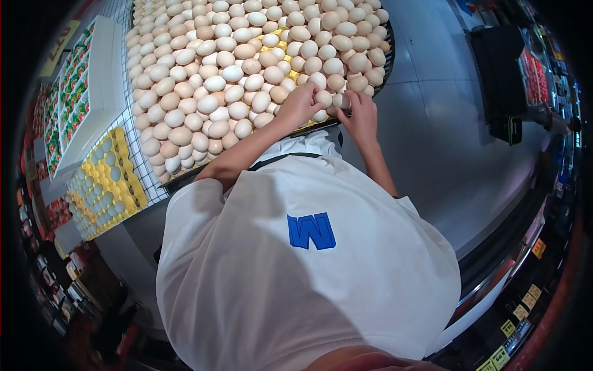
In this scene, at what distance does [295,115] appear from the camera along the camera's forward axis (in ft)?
1.146

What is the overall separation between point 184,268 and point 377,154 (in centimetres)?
40.8

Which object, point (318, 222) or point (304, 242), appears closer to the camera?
point (304, 242)

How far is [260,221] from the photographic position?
0.691 feet

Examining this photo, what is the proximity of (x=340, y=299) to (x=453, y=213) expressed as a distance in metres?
2.581

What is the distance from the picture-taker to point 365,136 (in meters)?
0.382

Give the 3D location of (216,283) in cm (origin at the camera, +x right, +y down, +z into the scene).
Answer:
(-9.0, 9.4, 16.0)

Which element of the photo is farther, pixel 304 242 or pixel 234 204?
pixel 234 204

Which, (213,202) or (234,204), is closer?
(234,204)

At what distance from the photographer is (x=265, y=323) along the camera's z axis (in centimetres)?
13.4

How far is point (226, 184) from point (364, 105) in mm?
328

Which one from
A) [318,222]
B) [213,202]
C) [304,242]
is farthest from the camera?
[213,202]

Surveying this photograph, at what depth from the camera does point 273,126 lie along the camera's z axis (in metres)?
0.353

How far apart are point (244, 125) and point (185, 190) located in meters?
0.205

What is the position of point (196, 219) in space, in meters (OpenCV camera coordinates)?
(-0.153, 0.042, 0.233)

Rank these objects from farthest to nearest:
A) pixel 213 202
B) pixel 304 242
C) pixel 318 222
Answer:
pixel 213 202, pixel 318 222, pixel 304 242

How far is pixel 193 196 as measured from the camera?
0.884 ft

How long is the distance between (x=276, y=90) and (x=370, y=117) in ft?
0.749

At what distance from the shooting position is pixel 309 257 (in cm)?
17.8

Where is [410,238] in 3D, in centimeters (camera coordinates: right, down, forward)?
(12.4, 5.7, 19.4)

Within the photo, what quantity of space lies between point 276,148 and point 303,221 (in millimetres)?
234

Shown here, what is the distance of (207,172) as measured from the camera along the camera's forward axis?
12.37 inches

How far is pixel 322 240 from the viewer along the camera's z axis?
202 mm
